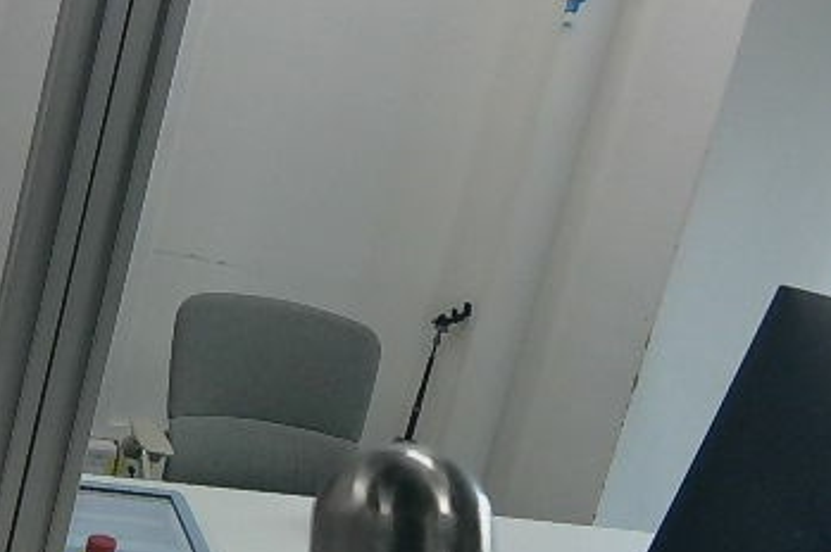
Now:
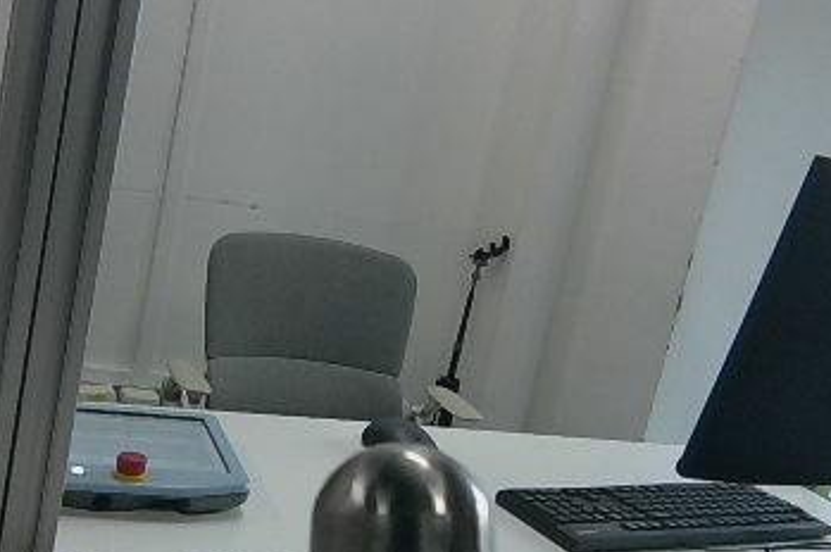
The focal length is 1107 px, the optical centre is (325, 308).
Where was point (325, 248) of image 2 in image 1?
[291, 314]
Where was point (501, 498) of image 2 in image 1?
out of view
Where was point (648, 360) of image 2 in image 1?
[603, 437]
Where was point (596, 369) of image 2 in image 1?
[551, 443]
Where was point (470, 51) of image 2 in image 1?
[441, 122]
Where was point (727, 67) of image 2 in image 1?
[690, 157]
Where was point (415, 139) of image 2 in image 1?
[383, 205]
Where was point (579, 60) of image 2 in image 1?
[547, 140]
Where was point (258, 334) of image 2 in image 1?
[221, 396]
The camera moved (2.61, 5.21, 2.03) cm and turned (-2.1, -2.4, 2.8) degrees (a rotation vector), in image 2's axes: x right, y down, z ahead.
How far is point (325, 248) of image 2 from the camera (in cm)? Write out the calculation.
Same point in image 1: (291, 314)
Lens distortion: small
Corrected for the turn = (291, 314) rotated by (2.1, 2.4, -2.8) degrees = (337, 274)
Parallax in y = 274 − 248 = 26 px
Pixels from centre = 274 − 308 = -34 px
Depth = (focal length × move down − pixels from centre × move ahead) ÷ parallax = (1107 × 5.21 − (-34) × 2.03) ÷ 26 = (5767.47 − (-69.02)) ÷ 26 = 5836.49 ÷ 26 = 224.5 cm
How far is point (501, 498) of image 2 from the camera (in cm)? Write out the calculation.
Same point in image 1: out of view, so can't triangulate
Depth by eye ≈ 128.8 cm
